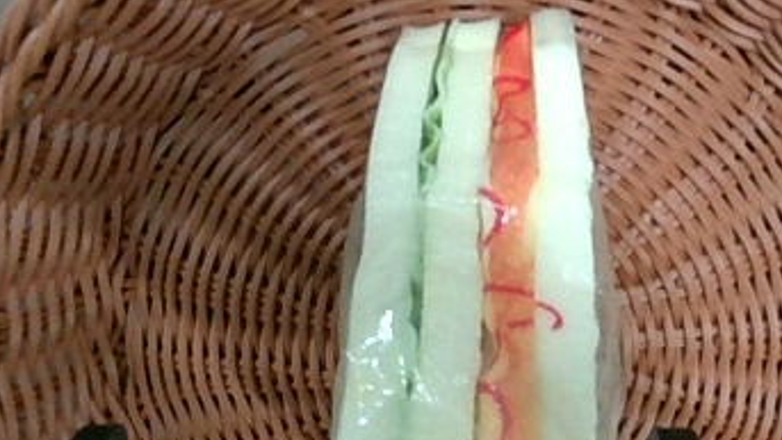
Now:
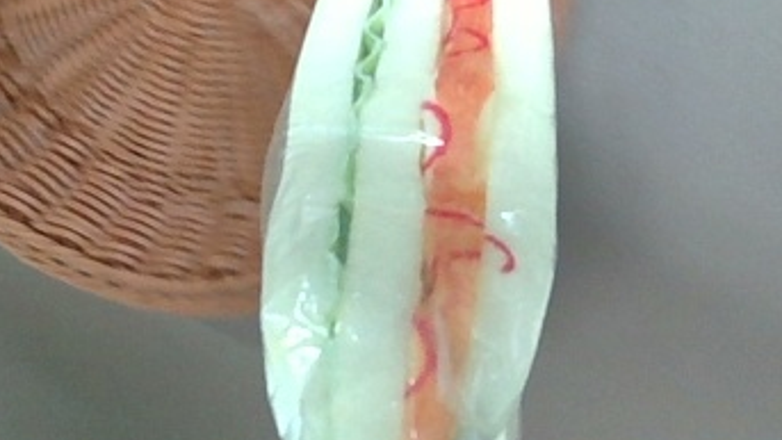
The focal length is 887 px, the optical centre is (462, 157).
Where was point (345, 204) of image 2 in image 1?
moved
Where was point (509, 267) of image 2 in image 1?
moved
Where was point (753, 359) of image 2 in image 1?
out of view
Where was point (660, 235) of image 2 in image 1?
out of view
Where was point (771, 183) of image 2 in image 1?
out of view
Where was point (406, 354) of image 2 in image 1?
moved
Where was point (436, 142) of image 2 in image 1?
moved
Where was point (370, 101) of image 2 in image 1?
moved
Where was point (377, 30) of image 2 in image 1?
moved
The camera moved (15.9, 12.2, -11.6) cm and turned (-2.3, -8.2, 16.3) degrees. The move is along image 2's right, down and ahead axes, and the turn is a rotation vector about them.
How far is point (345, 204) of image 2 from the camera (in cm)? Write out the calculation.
In image 1: it moved, so can't triangulate
Depth by eye ≈ 14.2 cm
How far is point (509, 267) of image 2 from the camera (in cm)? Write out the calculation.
In image 1: it moved, so can't triangulate
Depth by eye ≈ 13.6 cm
